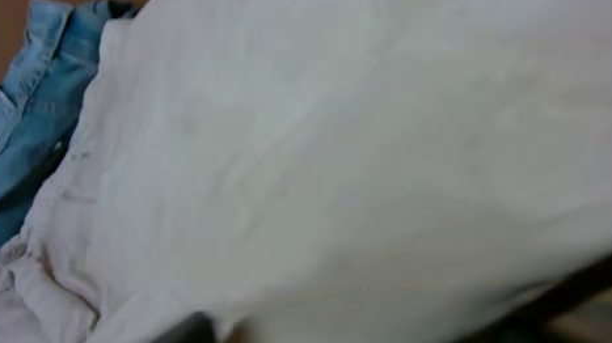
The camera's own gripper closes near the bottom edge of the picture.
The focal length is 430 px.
Q1. I want to know the distance between the gripper fingertips and the cloth seen at (20, 145). Tell me briefly.
A1. My estimate: 393 mm.

